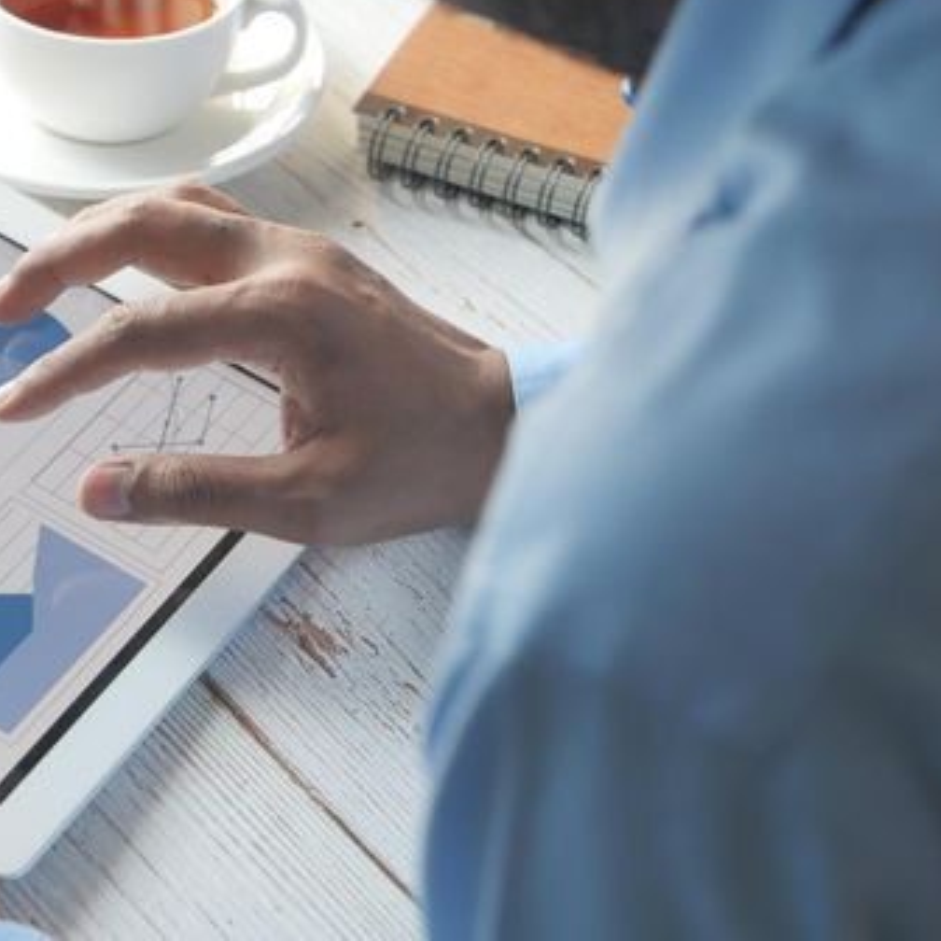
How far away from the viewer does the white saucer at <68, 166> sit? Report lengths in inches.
40.3 in
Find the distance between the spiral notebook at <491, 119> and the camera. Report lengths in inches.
40.8 in
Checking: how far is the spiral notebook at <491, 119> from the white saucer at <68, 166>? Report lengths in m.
0.148 m
